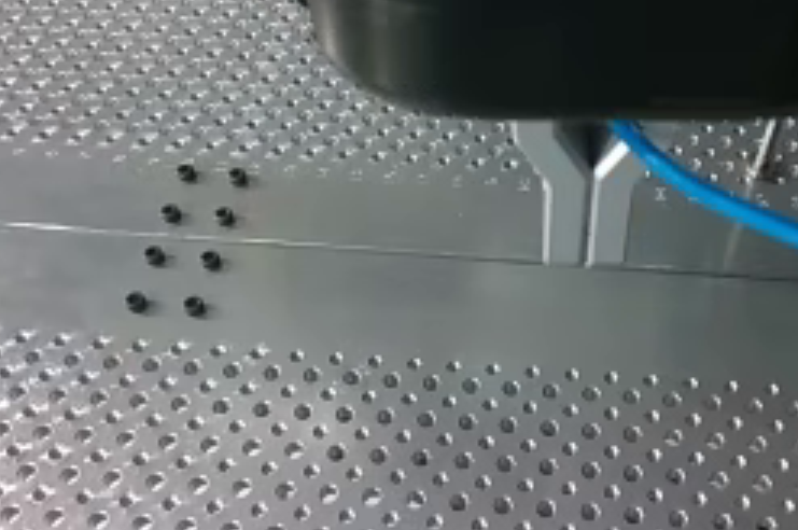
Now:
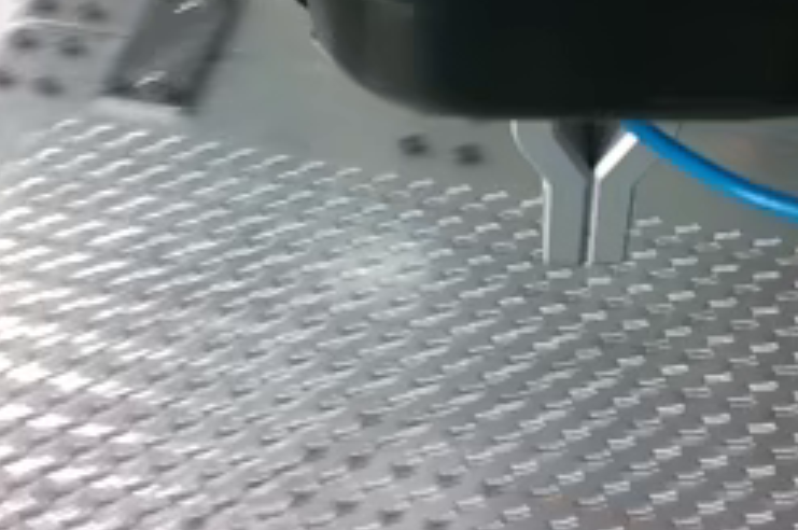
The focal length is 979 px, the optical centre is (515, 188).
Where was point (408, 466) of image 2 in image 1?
out of view
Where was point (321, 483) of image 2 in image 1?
out of view
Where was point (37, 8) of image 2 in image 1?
out of view
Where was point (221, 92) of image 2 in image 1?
out of view
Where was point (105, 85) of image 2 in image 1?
out of view
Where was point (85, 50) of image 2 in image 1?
out of view
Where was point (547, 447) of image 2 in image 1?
out of view
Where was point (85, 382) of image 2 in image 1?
out of view
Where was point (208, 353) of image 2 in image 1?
out of view
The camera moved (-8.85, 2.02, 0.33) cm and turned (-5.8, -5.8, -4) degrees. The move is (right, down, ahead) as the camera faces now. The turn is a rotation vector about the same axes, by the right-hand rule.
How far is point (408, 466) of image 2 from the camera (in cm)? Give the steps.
Match in image 1: out of view, so can't triangulate
Depth ≈ 42.7 cm
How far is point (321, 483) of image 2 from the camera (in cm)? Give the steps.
Match in image 1: out of view, so can't triangulate
Depth ≈ 42.5 cm
